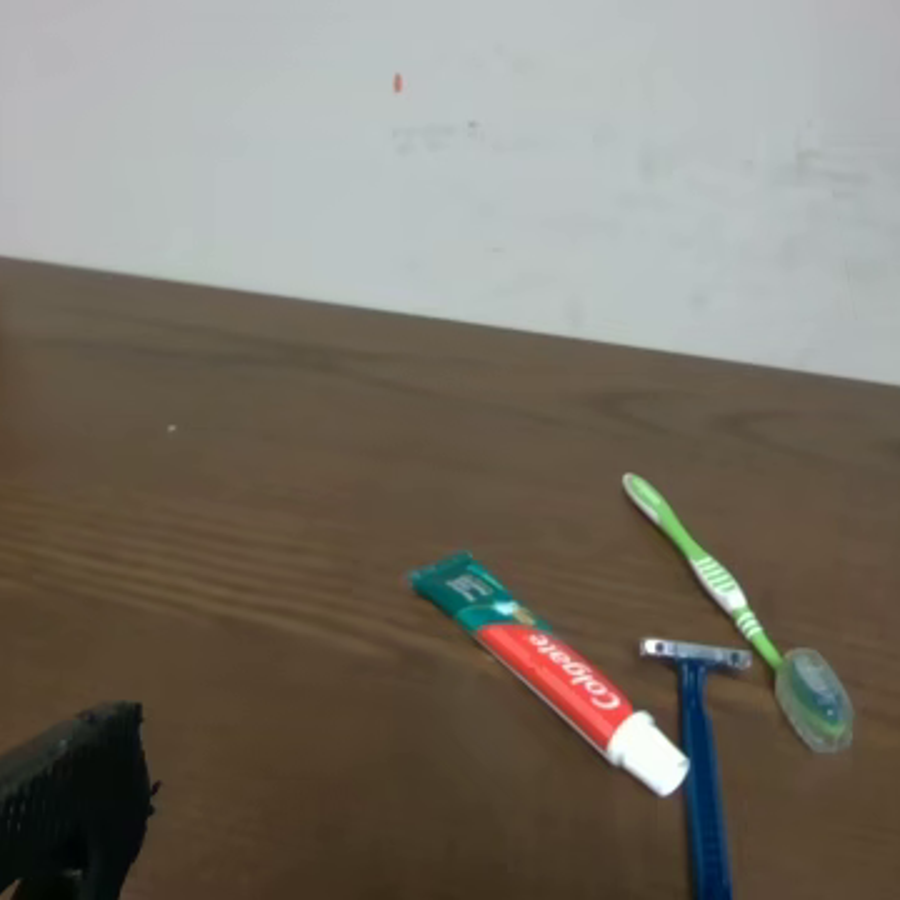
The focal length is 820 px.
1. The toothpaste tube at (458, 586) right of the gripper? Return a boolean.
False
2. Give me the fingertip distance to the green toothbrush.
Around 9.7 inches
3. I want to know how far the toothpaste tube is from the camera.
Around 13.8 inches
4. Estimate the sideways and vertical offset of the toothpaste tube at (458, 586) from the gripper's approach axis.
1.0 inches to the left, 5.3 inches down
